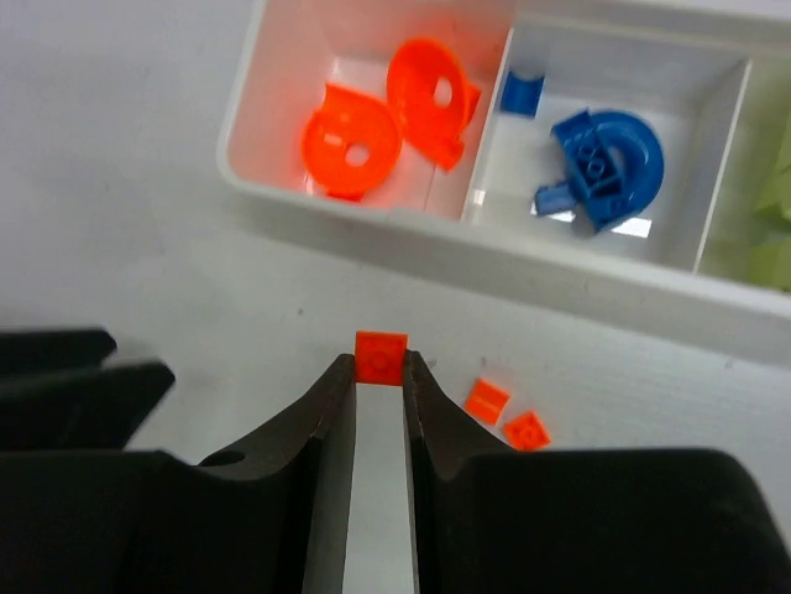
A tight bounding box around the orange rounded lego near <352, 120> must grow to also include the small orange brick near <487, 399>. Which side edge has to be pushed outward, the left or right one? Right
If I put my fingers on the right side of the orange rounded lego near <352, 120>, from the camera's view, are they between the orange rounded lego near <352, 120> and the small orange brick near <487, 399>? Yes
